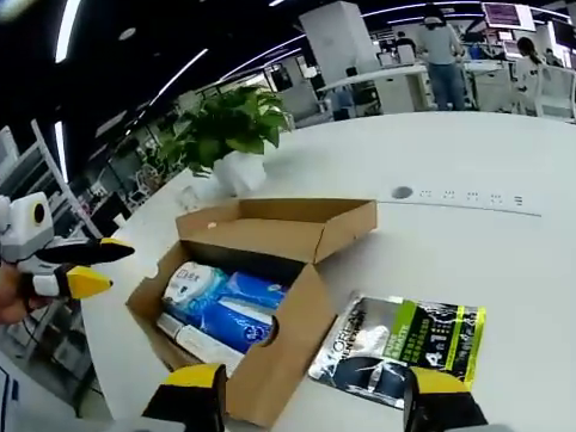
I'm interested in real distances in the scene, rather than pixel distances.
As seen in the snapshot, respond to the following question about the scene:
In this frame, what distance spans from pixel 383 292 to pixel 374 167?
1.141 feet

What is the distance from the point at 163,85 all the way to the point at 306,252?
6.374m

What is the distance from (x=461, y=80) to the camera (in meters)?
1.845

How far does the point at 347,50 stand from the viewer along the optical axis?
4135mm

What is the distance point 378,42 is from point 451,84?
143.41 inches

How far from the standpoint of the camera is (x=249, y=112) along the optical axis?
566 mm

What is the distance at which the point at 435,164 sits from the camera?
456mm

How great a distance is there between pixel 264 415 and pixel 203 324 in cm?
13.9

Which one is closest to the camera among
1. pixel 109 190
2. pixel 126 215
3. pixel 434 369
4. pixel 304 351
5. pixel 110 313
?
pixel 434 369

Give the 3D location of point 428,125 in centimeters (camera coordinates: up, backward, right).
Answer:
(29.4, -65.5, 41.9)

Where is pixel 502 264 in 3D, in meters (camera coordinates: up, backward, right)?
(-0.048, -0.216, 0.254)

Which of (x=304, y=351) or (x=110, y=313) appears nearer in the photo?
(x=304, y=351)

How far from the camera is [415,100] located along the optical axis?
2592mm

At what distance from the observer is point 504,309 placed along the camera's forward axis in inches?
6.83

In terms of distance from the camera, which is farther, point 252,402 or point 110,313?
point 110,313

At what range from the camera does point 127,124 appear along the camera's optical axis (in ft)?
16.314

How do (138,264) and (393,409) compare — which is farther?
(138,264)

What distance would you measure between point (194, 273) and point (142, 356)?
0.634 ft

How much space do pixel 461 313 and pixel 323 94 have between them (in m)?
4.141

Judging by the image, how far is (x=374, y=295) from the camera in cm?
27.1

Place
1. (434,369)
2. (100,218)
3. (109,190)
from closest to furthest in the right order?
1. (434,369)
2. (100,218)
3. (109,190)

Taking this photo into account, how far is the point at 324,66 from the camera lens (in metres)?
4.543

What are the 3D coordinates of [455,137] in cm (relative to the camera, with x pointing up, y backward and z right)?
(22.2, -53.1, 42.6)
